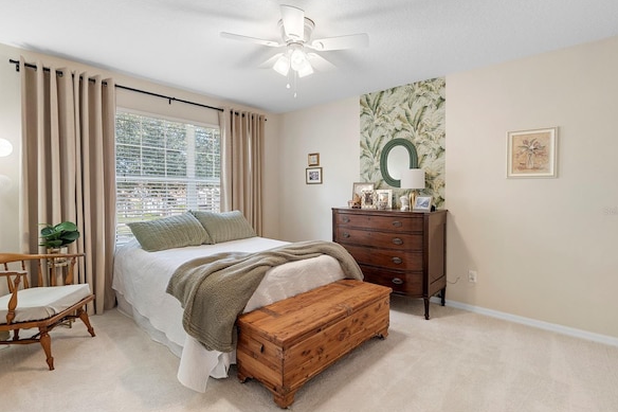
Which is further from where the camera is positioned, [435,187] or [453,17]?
[435,187]

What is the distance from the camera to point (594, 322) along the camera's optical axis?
8.92 ft

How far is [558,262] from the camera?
2869mm

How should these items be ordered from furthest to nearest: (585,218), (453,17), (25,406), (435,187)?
1. (435,187)
2. (585,218)
3. (453,17)
4. (25,406)

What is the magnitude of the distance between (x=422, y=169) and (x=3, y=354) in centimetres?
405

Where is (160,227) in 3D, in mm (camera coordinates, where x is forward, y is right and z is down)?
(3182, -1535, 219)

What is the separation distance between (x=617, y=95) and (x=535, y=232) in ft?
4.12

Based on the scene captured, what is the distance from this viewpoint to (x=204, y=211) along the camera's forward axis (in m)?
4.00

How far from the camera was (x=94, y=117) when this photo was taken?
10.3ft

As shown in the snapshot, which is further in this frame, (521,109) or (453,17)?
(521,109)

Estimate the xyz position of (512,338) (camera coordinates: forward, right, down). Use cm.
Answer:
(273, 177, 115)

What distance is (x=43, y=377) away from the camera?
6.76 ft

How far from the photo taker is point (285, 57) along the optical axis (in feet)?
7.98

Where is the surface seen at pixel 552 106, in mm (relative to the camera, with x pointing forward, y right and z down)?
(2862, 2184, -891)

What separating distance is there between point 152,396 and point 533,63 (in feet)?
13.4

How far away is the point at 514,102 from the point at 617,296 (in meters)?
1.88

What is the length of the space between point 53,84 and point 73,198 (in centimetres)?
106

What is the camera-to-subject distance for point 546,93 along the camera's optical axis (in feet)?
9.49

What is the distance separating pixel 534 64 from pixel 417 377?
115 inches

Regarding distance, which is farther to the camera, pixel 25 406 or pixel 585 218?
pixel 585 218

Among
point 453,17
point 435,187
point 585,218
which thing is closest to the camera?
point 453,17

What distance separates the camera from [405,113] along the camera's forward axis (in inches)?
148

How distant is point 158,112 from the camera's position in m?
3.74
